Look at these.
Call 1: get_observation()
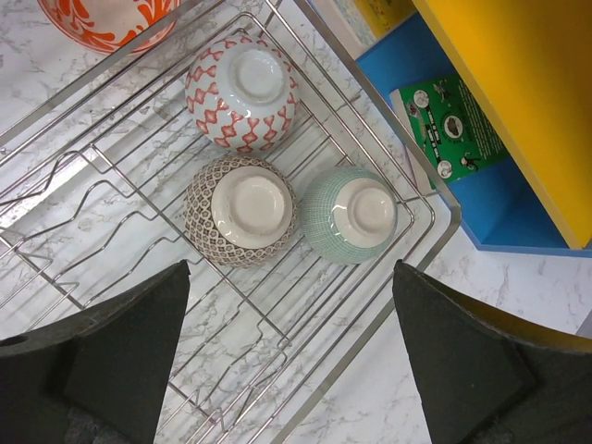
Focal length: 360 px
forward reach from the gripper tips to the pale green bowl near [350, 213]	156 mm
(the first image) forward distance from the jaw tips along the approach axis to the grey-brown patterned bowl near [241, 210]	130 mm
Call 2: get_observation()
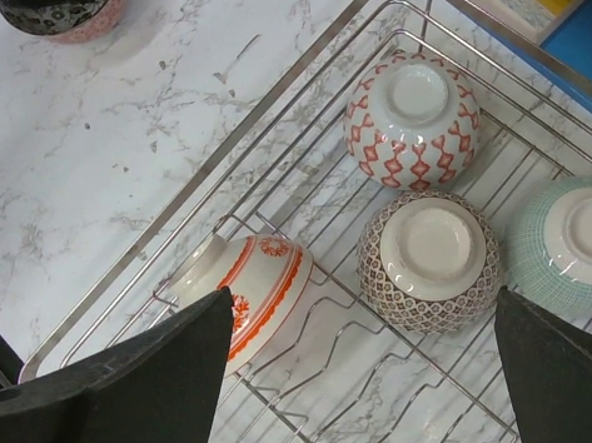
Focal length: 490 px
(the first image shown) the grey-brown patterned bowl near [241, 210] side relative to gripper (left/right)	left
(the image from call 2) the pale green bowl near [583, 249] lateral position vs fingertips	150 mm right
